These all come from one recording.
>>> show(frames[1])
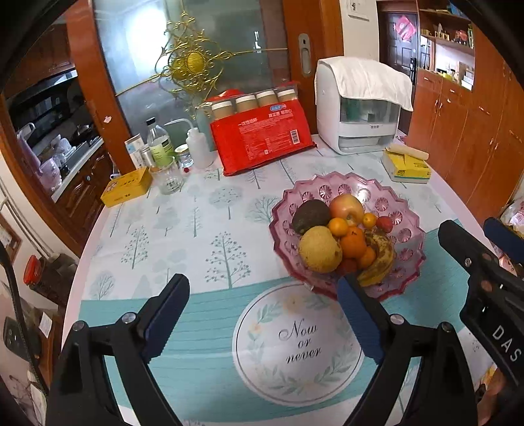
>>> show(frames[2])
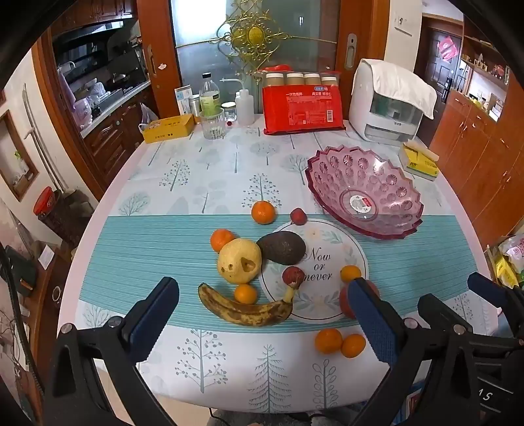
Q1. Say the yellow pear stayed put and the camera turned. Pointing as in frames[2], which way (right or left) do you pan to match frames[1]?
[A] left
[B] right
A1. [A]

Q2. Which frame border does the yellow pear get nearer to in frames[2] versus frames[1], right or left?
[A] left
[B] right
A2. [A]

